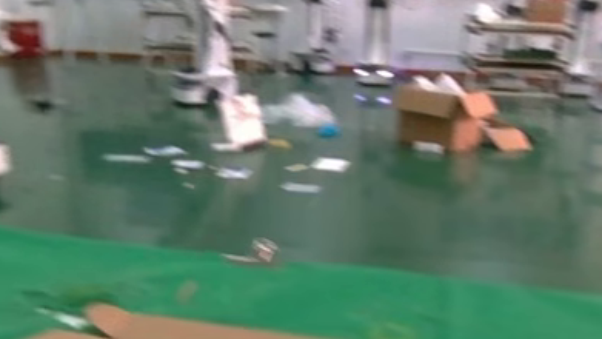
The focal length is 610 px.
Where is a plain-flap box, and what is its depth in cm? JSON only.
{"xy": [411, 99], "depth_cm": 406.4}
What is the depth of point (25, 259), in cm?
71.5
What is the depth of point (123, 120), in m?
4.363
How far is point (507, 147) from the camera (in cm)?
414.8
